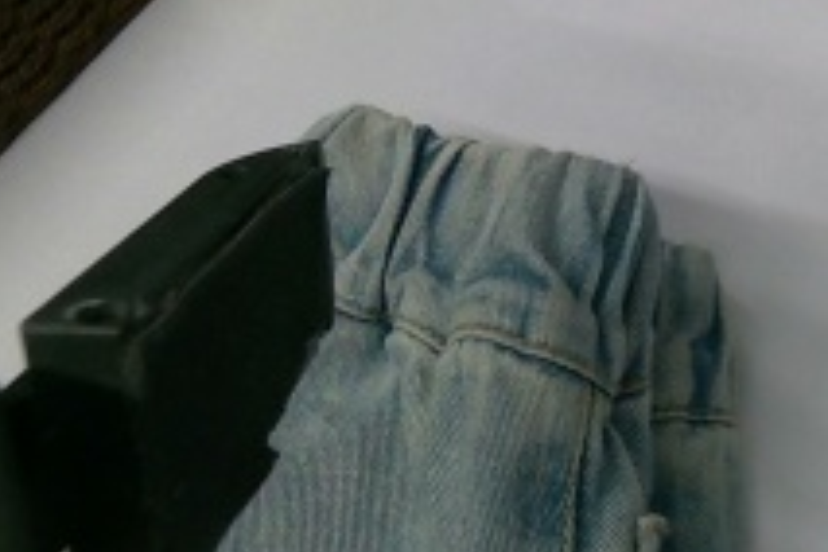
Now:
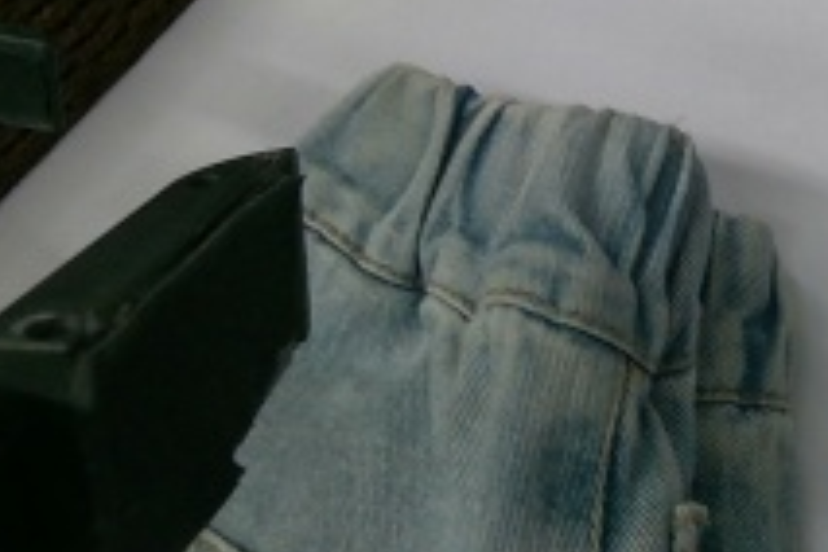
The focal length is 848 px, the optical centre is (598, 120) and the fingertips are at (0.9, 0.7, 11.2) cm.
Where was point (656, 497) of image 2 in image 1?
[621, 511]
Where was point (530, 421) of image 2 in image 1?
[506, 447]
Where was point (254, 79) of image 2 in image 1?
[194, 113]
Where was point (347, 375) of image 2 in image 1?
[318, 407]
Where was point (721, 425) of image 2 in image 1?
[673, 440]
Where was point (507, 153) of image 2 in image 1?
[468, 192]
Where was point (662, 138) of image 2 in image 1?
[617, 177]
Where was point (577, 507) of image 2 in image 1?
[550, 524]
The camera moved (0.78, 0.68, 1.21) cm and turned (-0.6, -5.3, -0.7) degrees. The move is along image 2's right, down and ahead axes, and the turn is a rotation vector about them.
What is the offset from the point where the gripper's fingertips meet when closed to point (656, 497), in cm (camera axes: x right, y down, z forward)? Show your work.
Same point in image 1: (621, 511)
Lens distortion: small
Without the rotation = (621, 511) rotated by (0.6, 5.3, 0.7) degrees = (695, 504)
Disparity in x = 695 - 656 = 39 px
Pixels from centre = 695 - 598 = 97 px
Depth = (focal length · move right - pixels from centre · move ahead) / disparity = (848 · 0.78 - 97 · 1.21) / 39 = (661.44 - 117.37) / 39 = 544.07 / 39 = 14.0 cm
Right of the camera = (x - centre x) · depth / focal length = (656 - 598) · 14.0 / 848 = 1.0 cm
Down from the camera = (y - centre y) · depth / focal length = (497 - 120) · 14.0 / 848 = 6.2 cm
Offset = (right, down, depth) - fingertips = (1.0, 6.2, 14.0) - (0.9, 0.7, 11.2) = (0.1, 5.5, 2.8) cm
Between the fingers? no
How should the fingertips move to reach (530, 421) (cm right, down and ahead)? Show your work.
Same point in image 1: (506, 447)
Lens distortion: small
Without the rotation = (506, 447) rotated by (0.6, 5.3, 0.7) degrees = (581, 434)
Disparity in x = 581 - 530 = 51 px
Pixels from centre = 581 - 598 = -17 px
Depth = (focal length · move right - pixels from centre · move ahead) / disparity = (848 · 0.78 - (-17) · 1.21) / 51 = (661.44 - (-20.57)) / 51 = 682.01 / 51 = 13.4 cm
Right of the camera = (x - centre x) · depth / focal length = (530 - 598) · 13.4 / 848 = -1.1 cm
Down from the camera = (y - centre y) · depth / focal length = (421 - 120) · 13.4 / 848 = 4.8 cm
Offset = (right, down, depth) - fingertips = (-1.1, 4.8, 13.4) - (0.9, 0.7, 11.2) = (-2.0, 4.1, 2.2) cm
Between the fingers? no
